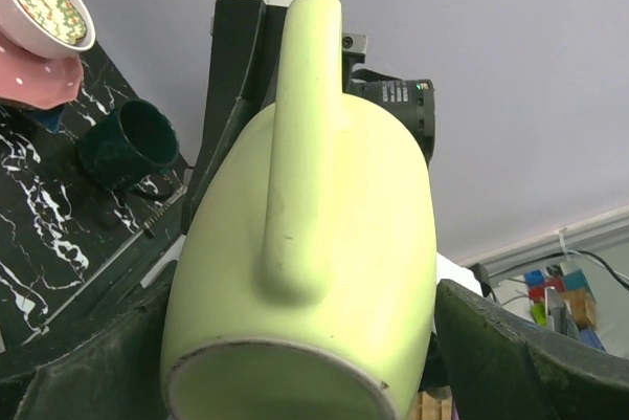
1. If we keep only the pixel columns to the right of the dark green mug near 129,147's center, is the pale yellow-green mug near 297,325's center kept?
yes
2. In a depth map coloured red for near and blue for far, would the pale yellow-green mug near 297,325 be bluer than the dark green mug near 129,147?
no
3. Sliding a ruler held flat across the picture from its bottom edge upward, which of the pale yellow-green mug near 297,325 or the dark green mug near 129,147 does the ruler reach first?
the pale yellow-green mug
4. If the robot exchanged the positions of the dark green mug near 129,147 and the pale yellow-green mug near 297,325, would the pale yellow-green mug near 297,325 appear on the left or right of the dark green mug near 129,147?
left
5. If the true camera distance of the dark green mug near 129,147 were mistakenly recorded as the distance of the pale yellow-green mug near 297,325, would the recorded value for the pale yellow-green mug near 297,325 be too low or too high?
too high
